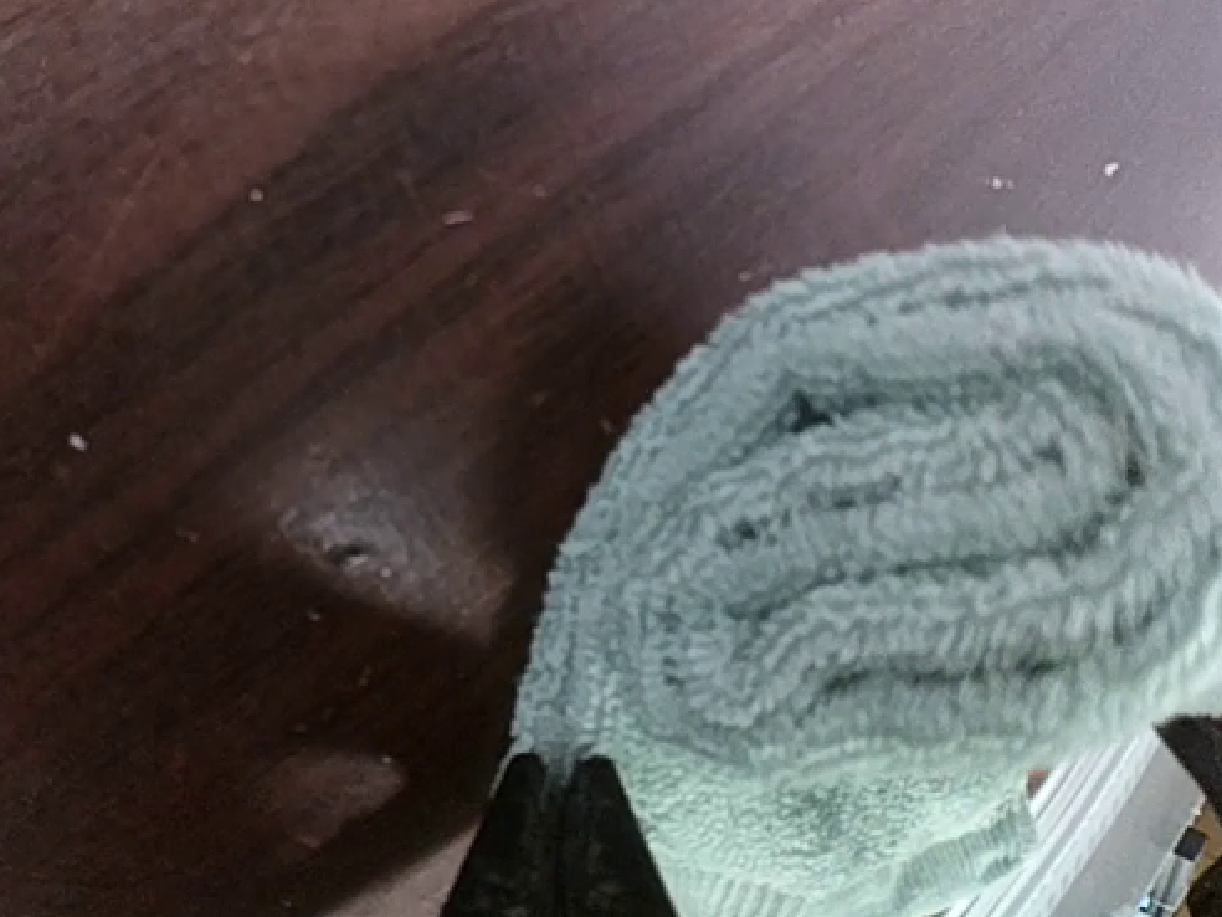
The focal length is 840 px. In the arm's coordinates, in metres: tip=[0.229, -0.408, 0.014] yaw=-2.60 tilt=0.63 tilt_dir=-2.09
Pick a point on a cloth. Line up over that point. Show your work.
Cloth: at (930, 538)
Where the gripper would land: (533, 767)
Offset right in the picture ≈ 0.019 m
Offset up in the picture ≈ 0.040 m
Picture right, in the arm's axes = (cos(yaw), sin(yaw)) = (cos(-2.60), sin(-2.60)) = (-0.857, -0.516)
Picture up, in the arm's axes = (-sin(yaw), cos(yaw)) = (0.516, -0.857)
Move = offset right × picture right + offset up × picture up = 0.019 × (-0.857, -0.516) + 0.040 × (0.516, -0.857) = (0.004, -0.044) m
New position = tip + move = (0.229, -0.408) + (0.004, -0.044) = (0.233, -0.452) m
Length of the move = √(0.004² + (-0.044)²) = 0.044 m
Lined up before moving (within 0.02 m)? 0.044 ≥ 0.02, so no
